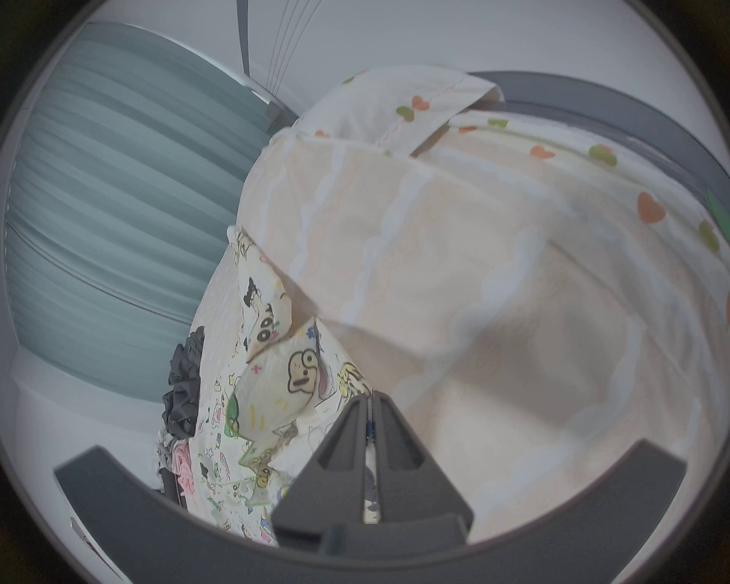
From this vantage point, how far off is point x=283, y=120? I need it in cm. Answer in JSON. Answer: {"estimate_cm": 80.1}
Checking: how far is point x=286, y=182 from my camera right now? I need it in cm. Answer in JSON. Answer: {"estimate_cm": 18.0}
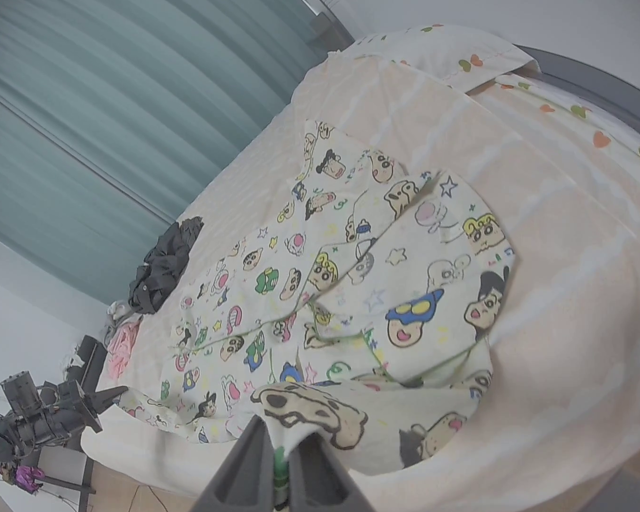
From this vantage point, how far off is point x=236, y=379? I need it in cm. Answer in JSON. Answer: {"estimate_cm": 29.6}
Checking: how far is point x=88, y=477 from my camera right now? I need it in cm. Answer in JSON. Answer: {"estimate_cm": 110.4}
